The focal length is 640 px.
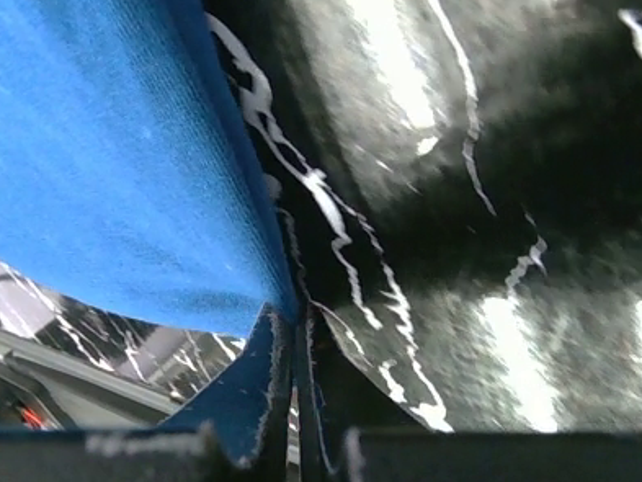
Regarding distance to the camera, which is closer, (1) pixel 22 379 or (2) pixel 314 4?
(2) pixel 314 4

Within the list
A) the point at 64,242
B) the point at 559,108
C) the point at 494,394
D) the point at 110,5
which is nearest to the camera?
the point at 559,108

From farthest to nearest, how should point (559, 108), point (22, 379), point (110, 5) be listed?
point (22, 379)
point (110, 5)
point (559, 108)

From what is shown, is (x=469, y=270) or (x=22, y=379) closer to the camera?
(x=469, y=270)

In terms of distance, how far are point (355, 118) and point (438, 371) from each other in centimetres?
6.2

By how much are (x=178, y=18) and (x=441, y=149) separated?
5.1 centimetres

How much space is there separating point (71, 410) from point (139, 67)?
39.3cm

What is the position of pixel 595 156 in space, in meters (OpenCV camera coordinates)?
(0.037, -0.011, 0.087)

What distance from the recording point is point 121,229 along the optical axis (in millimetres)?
166

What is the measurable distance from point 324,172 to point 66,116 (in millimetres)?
63

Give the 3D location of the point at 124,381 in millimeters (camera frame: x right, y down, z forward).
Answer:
(-97, 69, 314)

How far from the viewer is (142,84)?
0.386ft

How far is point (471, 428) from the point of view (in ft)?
0.49

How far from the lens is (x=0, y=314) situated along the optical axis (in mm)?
403

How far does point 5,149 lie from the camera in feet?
0.58

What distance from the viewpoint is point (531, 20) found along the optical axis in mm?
80

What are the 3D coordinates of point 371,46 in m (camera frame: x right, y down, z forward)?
(0.008, -0.030, 0.098)

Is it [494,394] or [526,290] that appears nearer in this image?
[526,290]

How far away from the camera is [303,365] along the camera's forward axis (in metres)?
0.11

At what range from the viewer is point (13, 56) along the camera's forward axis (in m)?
0.14

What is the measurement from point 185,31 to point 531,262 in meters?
0.07

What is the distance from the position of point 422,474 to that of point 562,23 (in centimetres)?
6.1

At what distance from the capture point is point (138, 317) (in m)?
0.19
